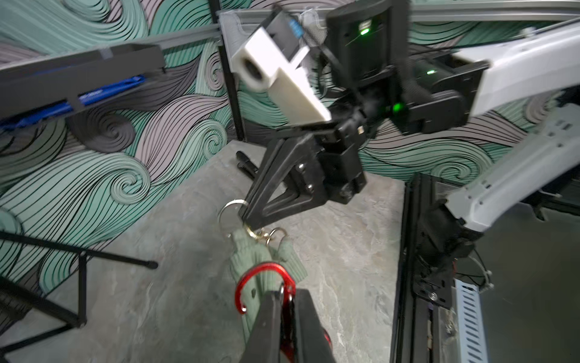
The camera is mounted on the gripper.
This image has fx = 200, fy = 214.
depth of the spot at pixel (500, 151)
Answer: around 57.2 centimetres
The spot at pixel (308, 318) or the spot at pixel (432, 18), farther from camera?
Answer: the spot at pixel (432, 18)
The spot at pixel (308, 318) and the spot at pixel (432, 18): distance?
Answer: around 63.1 centimetres
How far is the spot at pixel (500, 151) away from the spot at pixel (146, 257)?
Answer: around 99.7 centimetres
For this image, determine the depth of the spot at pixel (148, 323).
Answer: around 41.1 centimetres
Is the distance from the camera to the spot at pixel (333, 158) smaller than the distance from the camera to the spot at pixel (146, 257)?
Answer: yes
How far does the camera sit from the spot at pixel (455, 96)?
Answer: around 18.8 centimetres
